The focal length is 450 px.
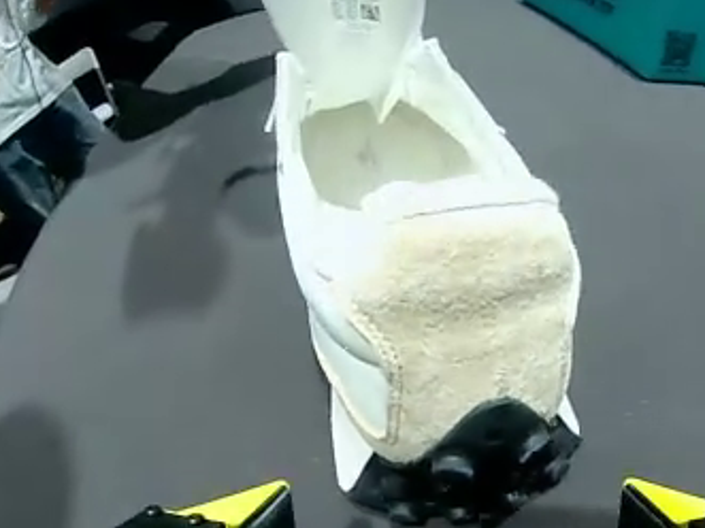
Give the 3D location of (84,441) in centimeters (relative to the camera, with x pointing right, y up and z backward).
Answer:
(-14.9, -8.4, -19.7)

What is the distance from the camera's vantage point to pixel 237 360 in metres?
0.212

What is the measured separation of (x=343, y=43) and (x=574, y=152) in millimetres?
196

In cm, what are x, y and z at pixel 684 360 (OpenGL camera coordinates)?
(14.7, -4.0, -15.9)

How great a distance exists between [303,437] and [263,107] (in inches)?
13.46

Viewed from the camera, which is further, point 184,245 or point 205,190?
point 205,190

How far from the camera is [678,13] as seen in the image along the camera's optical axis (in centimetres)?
30.7

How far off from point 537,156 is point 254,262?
19.7 cm

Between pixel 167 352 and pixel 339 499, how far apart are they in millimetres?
126

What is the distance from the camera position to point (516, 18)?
54.8cm

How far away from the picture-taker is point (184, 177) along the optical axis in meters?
0.356

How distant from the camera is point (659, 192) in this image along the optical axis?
9.50 inches

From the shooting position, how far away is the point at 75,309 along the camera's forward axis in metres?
0.273

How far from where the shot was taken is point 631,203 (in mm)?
238

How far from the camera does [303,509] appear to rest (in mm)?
155

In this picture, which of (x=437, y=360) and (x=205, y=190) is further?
(x=205, y=190)

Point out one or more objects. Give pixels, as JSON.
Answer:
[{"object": "shoe", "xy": [431, 256]}]

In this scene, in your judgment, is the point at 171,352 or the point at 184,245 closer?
the point at 171,352
